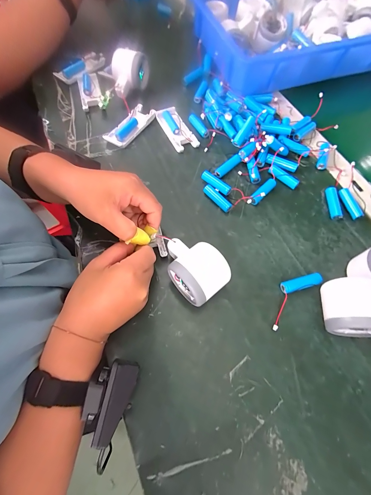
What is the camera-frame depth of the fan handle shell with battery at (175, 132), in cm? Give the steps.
Opposite edges: (166, 108), (194, 148)
Real size across the line of sight ≈ 8.5 cm
Size in the image = √((194 - 166)² + (148 - 108)²) = 49 px
Focal length ≈ 240 px
Distance = focal length · real size / size in the image = 240 · 8.5 / 49 = 41.6 cm
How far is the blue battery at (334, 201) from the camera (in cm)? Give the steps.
Opposite edges: (330, 186), (337, 219)
Real size across the line of sight ≈ 4.9 cm
Size in the image = √((337 - 330)² + (219 - 186)²) = 34 px
Distance = focal length · real size / size in the image = 240 · 4.9 / 34 = 34.6 cm
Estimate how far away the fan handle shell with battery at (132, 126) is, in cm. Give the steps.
Opposite edges: (113, 144), (153, 109)
Real size across the line of sight ≈ 9.5 cm
Size in the image = √((153 - 113)² + (144 - 109)²) = 53 px
Distance = focal length · real size / size in the image = 240 · 9.5 / 53 = 43.0 cm
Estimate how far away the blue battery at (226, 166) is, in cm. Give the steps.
Opposite edges: (215, 175), (240, 156)
Real size across the line of sight ≈ 5.1 cm
Size in the image = √((240 - 215)² + (175 - 156)²) = 31 px
Distance = focal length · real size / size in the image = 240 · 5.1 / 31 = 39.5 cm
